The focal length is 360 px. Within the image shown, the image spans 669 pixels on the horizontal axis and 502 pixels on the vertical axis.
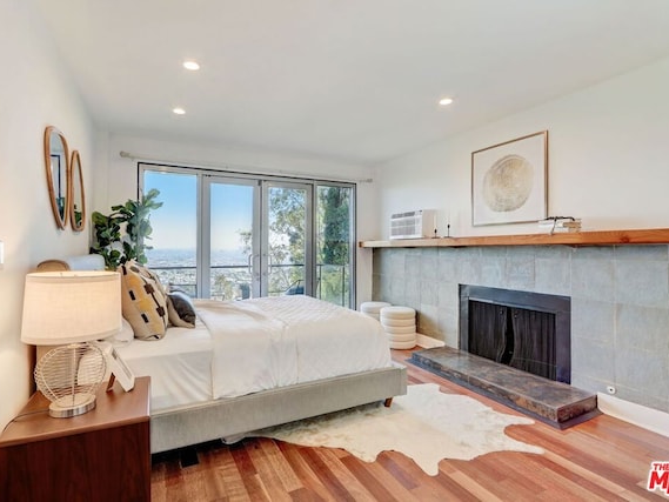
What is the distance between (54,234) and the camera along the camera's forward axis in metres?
2.23

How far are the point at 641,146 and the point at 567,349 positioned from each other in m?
1.68

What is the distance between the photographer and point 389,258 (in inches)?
208

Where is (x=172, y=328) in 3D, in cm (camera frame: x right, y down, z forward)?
(-110, 53, 242)

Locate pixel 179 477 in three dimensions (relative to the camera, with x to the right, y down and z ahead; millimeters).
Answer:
(-855, 1248, 1959)

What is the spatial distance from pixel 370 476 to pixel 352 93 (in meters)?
2.79

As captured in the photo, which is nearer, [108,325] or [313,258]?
[108,325]

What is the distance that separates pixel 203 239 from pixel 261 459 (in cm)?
301

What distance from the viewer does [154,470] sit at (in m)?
2.02

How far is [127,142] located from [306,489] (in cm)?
399

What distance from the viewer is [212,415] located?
2106mm

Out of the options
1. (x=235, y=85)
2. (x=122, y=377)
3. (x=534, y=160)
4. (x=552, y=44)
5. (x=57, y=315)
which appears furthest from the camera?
(x=534, y=160)

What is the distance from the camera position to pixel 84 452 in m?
1.30

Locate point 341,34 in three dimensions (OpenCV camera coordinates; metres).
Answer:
(0.04, -1.33, 2.21)

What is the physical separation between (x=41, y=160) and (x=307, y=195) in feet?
11.4

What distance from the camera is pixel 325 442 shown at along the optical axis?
2.30 meters

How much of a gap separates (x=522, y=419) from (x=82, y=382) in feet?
9.24

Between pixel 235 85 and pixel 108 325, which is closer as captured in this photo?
pixel 108 325

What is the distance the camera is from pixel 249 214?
4815 mm

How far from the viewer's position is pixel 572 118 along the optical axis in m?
3.09

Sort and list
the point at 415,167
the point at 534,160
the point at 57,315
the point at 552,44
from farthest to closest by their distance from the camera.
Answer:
the point at 415,167 → the point at 534,160 → the point at 552,44 → the point at 57,315

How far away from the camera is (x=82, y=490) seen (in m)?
1.30

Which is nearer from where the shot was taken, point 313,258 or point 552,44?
point 552,44
